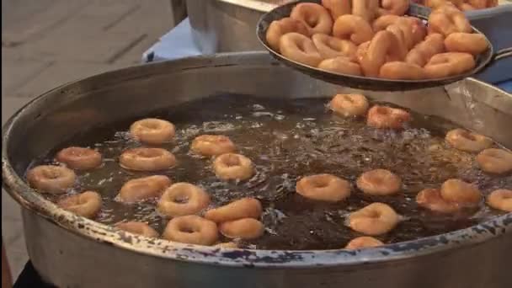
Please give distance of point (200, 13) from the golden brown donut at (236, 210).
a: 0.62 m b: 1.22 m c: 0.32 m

a

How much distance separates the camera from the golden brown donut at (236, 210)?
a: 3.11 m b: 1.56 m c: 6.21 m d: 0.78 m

b

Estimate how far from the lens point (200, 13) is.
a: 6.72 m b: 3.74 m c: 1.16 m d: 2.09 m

d

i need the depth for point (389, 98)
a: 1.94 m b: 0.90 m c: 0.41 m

a

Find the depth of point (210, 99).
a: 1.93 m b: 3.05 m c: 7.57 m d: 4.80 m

a

